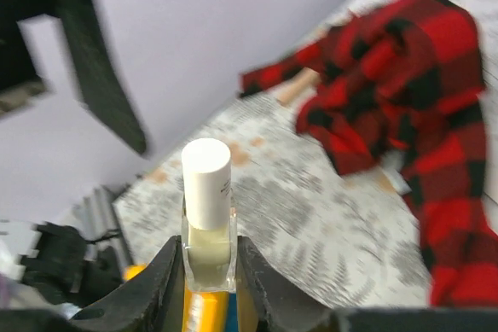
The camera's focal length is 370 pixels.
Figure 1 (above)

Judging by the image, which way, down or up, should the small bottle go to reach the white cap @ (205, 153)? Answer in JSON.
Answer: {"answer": "up"}
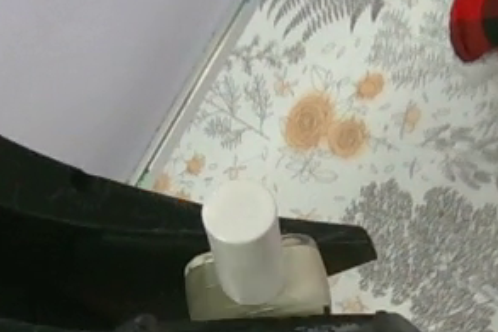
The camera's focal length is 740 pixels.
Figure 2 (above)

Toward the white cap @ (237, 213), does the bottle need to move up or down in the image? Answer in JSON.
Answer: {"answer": "up"}
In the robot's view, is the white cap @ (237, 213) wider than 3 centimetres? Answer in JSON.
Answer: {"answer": false}
